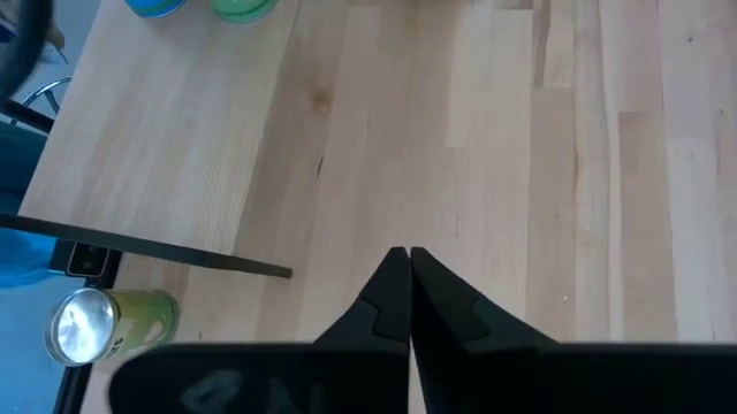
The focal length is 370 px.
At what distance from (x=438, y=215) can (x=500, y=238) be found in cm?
7.0

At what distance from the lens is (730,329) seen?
35.1 centimetres

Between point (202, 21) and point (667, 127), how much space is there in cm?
49.3

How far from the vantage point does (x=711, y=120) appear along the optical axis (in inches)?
15.73

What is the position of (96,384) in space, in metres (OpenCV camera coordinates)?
(-0.309, 0.206, 0.418)

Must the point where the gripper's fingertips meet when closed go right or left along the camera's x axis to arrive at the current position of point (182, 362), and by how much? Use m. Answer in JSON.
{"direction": "left", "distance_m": 0.027}

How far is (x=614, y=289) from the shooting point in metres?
0.37

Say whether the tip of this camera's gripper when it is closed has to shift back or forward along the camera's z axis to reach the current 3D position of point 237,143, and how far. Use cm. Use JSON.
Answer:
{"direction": "forward", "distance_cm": 19.0}

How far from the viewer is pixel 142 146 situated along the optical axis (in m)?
0.31

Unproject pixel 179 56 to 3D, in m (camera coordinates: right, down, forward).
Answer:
(-0.167, -0.132, 0.328)

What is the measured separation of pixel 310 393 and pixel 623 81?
0.52 m

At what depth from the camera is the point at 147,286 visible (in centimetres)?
43.8

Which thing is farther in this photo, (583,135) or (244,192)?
(583,135)

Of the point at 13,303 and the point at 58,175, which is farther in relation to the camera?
the point at 13,303

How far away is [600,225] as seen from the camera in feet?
1.27

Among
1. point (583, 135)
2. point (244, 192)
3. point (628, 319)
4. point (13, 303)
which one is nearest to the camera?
point (244, 192)

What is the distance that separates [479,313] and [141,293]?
417 mm

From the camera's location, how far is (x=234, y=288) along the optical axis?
42.2 cm

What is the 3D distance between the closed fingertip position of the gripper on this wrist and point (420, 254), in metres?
0.01

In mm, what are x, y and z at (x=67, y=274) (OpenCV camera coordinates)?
(-322, 75, 394)

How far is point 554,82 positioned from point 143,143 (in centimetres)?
43.7

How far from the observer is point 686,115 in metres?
0.40

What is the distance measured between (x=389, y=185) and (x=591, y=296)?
239mm

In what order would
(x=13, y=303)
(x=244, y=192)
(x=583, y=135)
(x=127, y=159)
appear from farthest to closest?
(x=13, y=303) → (x=583, y=135) → (x=127, y=159) → (x=244, y=192)

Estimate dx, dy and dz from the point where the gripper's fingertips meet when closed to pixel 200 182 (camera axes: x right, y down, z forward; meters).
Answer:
(-0.143, -0.036, 0.186)

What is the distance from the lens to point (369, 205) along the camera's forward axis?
0.42 m

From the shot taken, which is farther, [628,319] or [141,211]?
[628,319]
